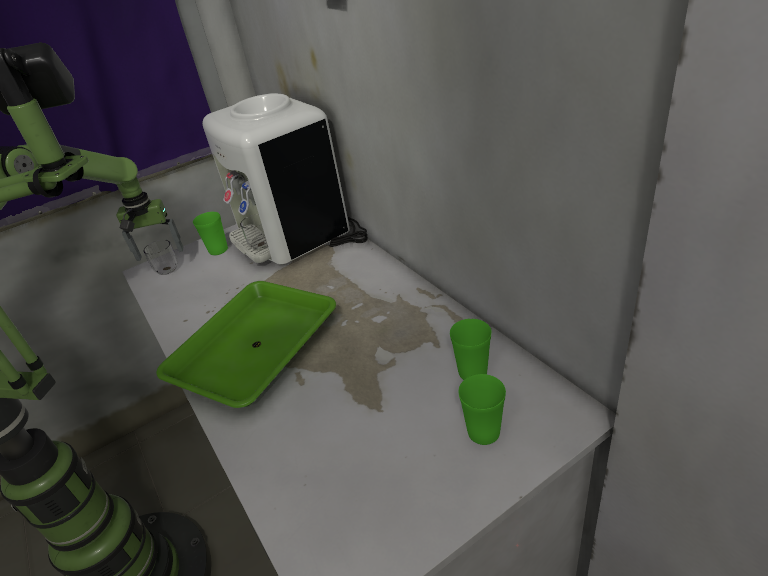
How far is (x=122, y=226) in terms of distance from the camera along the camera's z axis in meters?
1.354

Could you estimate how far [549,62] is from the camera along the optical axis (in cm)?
74.5

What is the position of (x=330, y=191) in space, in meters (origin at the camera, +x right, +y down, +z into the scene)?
(-0.141, -0.255, 1.450)

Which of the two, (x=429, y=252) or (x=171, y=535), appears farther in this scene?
(x=171, y=535)

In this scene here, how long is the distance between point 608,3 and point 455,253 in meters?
0.598

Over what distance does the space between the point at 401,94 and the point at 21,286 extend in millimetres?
1310

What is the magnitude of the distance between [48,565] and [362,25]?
179.9 centimetres

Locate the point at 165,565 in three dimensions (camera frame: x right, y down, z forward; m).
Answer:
(-0.606, 0.769, 1.523)

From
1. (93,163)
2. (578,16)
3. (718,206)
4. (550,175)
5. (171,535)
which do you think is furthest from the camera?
(171,535)

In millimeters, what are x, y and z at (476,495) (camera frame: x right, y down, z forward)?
(146, 327, 865)

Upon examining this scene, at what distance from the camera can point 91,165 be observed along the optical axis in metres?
1.258

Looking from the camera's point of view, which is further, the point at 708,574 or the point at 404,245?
the point at 404,245

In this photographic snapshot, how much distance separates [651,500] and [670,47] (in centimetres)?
69.3

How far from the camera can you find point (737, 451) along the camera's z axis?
708mm

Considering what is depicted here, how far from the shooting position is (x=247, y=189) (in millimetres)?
1394

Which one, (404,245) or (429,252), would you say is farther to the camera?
(404,245)

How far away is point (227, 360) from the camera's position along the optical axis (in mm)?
1196

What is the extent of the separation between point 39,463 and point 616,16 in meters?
1.353

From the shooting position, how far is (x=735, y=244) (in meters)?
0.589

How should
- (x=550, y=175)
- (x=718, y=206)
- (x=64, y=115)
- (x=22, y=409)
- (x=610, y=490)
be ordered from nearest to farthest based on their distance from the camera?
1. (x=718, y=206)
2. (x=550, y=175)
3. (x=610, y=490)
4. (x=22, y=409)
5. (x=64, y=115)

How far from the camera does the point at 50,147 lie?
0.680 meters

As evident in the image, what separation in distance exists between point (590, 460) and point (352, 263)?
73.4cm

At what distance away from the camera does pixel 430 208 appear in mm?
1173
